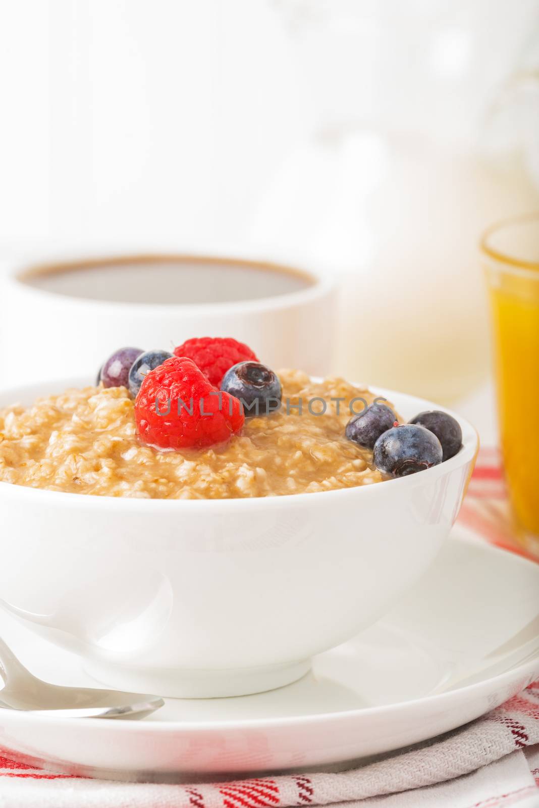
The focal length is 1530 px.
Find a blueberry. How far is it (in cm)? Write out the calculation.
Position in the image: (407, 450)
Endpoints: (374, 456), (440, 444)
Size in pixels = √((440 - 374)² + (456 - 444)²) = 67 px
Physical size ≈ 1.4 cm
Distance = focal length × physical size / size in pixels = 1530 × 1.4 / 67 = 32.0 cm
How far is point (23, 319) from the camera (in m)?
0.461
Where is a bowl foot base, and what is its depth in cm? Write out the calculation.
Position in the image: (195, 679)
Endpoints: (86, 670), (300, 678)
Size in pixels = √((300 - 86)² + (678 - 670)²) = 214 px
Physical size ≈ 4.5 cm
Distance = focal length × physical size / size in pixels = 1530 × 4.5 / 214 = 32.2 cm
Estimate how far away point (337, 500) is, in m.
0.295
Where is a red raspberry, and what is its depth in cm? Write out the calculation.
Position in the image: (178, 403)
Endpoints: (138, 394), (242, 425)
Size in pixels = √((242 - 138)² + (425 - 394)²) = 109 px
Physical size ≈ 2.2 cm
Distance = focal length × physical size / size in pixels = 1530 × 2.2 / 109 = 30.9 cm
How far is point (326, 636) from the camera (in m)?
0.315
